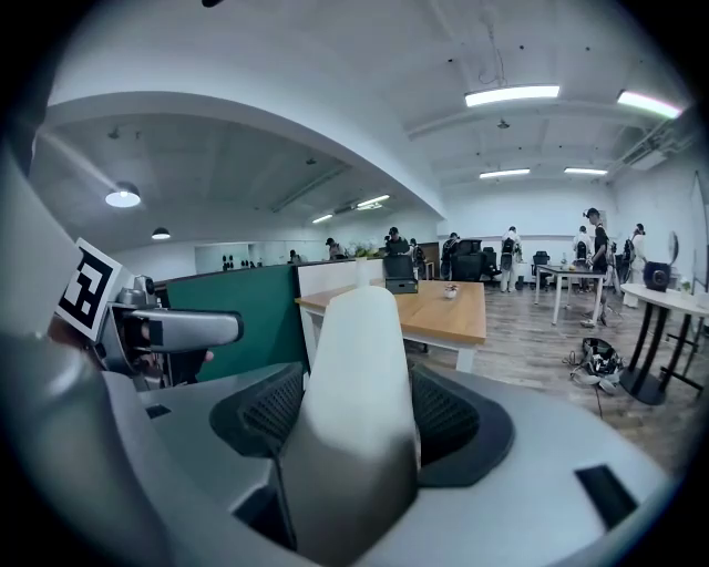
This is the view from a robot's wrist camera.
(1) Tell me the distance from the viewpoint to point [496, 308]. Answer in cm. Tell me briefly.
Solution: 245.0 cm or so.
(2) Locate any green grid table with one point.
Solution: I can't find the green grid table in this picture.
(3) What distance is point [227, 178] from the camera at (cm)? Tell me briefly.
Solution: Maybe 322.0 cm.
